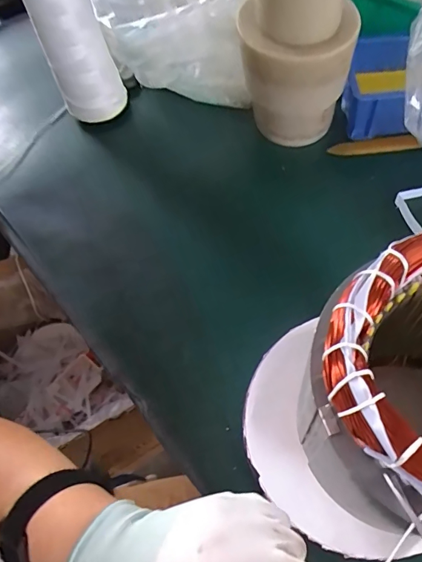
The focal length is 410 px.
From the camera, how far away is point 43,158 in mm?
520

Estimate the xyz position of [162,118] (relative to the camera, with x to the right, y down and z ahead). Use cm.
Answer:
(-5.0, -18.4, 54.2)

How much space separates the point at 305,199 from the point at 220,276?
134 mm

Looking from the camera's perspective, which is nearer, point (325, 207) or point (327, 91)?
point (327, 91)

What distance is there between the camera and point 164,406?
34.7 cm

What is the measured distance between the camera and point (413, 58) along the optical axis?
397mm

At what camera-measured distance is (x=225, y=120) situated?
1.729 feet

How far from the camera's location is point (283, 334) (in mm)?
354

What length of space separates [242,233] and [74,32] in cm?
23.6

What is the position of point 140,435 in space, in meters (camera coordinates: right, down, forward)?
(-0.129, 0.296, 0.750)

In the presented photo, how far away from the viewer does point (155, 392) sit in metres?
0.353

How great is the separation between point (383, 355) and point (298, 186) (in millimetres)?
241

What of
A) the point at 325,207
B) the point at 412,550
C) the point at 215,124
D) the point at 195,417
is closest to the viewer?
the point at 412,550

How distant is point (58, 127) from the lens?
527 mm

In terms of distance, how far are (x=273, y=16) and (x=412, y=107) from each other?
5.91 inches

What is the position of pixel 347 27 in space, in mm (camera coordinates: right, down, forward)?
(128, -221, 397)

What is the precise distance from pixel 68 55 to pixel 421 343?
433 mm

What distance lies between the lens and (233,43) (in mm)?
487

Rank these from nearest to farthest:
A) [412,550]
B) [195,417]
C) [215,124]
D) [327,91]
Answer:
[412,550], [195,417], [327,91], [215,124]

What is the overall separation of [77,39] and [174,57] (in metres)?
0.094

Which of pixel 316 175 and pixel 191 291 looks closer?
pixel 191 291

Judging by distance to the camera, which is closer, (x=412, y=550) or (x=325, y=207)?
(x=412, y=550)

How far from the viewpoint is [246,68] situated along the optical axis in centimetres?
44.7
